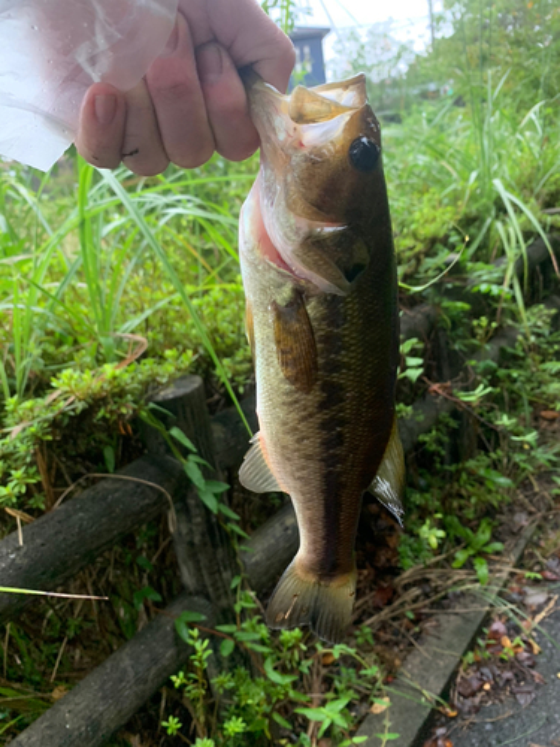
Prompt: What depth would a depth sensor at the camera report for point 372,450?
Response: Approx. 89.8 cm.

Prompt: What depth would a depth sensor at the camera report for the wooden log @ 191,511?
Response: Approx. 128.4 cm.

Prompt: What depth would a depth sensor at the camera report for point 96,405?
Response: Approx. 114.7 cm.

